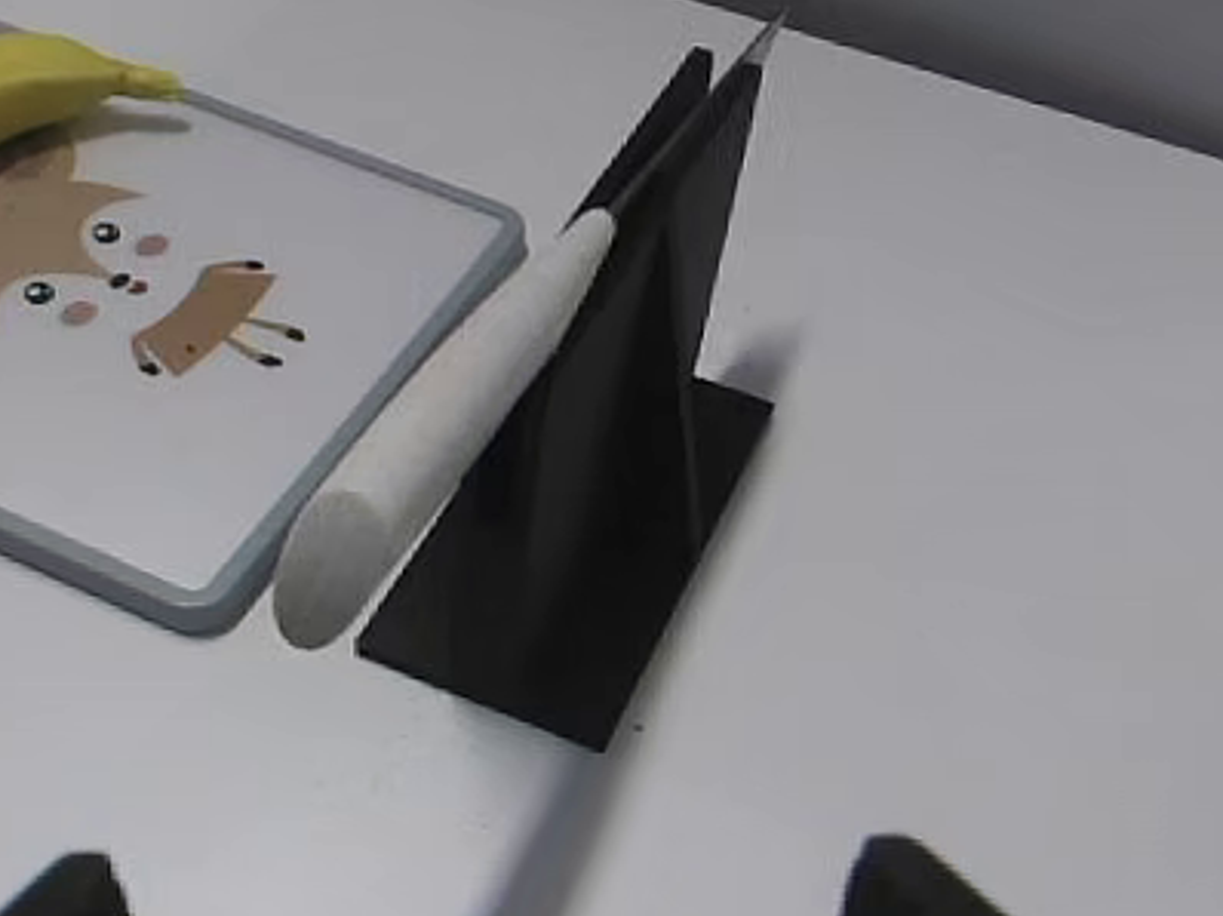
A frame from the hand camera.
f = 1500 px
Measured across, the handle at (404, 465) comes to 1.9 cm.
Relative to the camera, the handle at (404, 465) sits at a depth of 27.7 cm.
